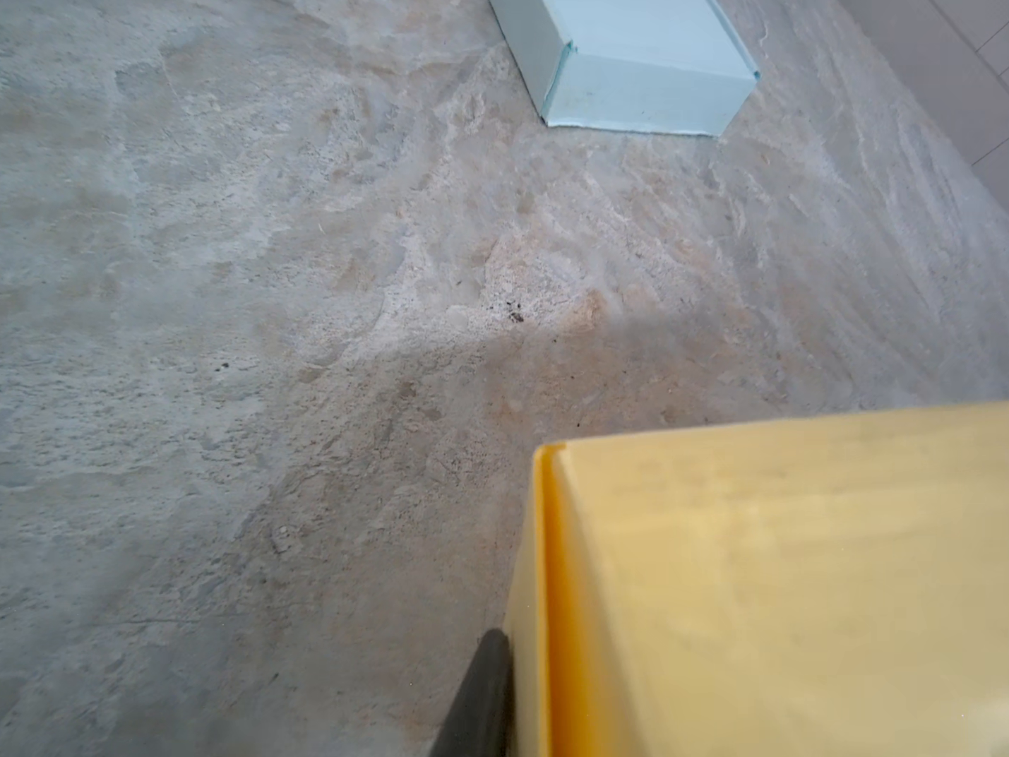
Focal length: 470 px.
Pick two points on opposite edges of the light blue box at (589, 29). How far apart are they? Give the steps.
Real span ≈ 16.5 cm
Opposite edges: (500, 24), (740, 40)
Apparent span = √((740 - 500)² + (40 - 24)²) = 241 px
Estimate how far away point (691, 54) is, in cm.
29.3
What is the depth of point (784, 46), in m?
0.46
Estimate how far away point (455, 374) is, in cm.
19.5
